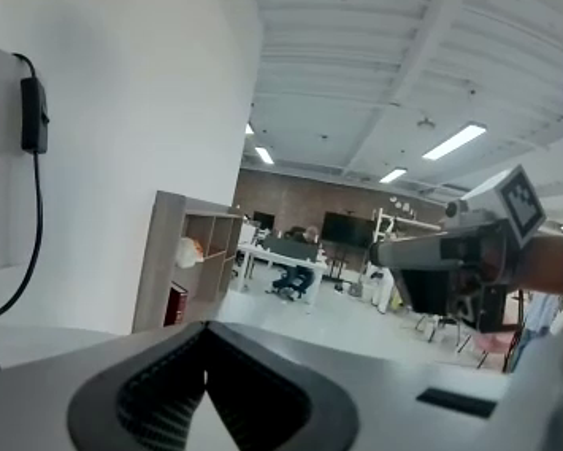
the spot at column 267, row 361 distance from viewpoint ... 0.08 metres
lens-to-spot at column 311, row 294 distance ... 3.71 metres
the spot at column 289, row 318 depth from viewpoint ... 3.07 metres
